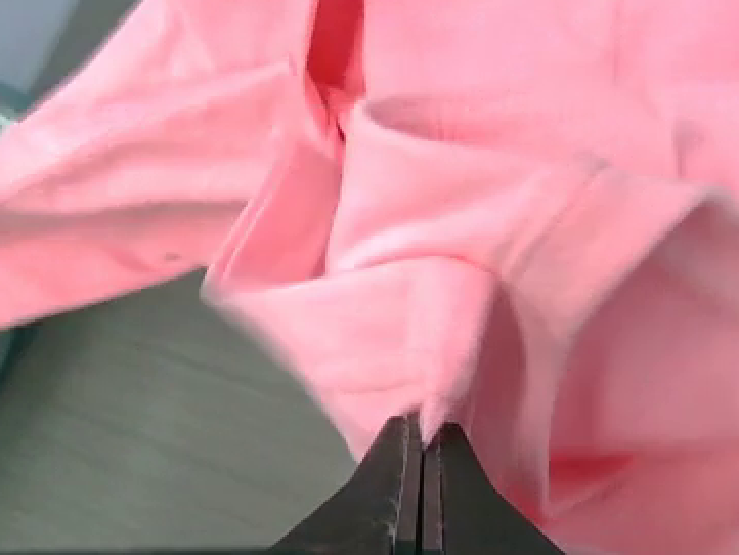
Which one is closer to the lens, point [50, 31] or point [105, 336], in this image?
point [105, 336]
depth of point [50, 334]
0.685 metres
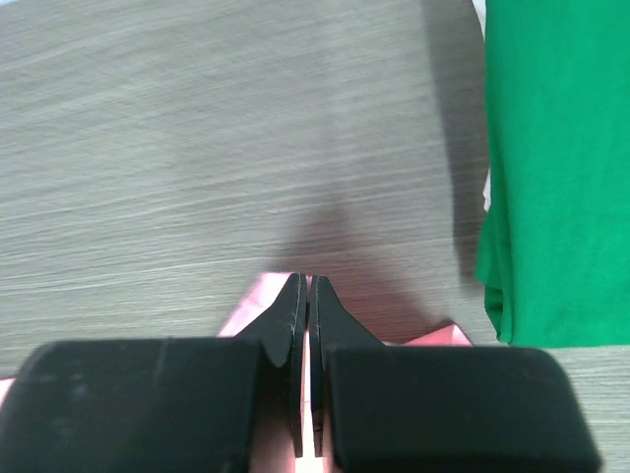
Which one is closer to the lens, point [431, 293] or point [583, 224], in this image?
point [583, 224]
depth of point [48, 168]
0.285 metres
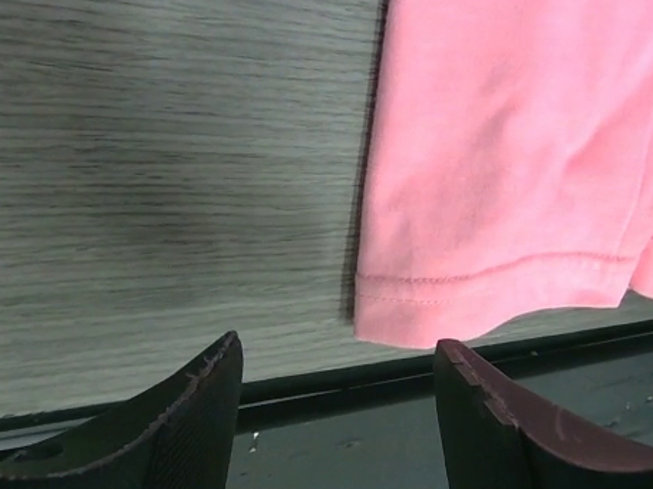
Which one is closer to the lens, point [454, 98] or point [570, 463], in this image?
point [570, 463]
depth of point [234, 267]
0.162 metres
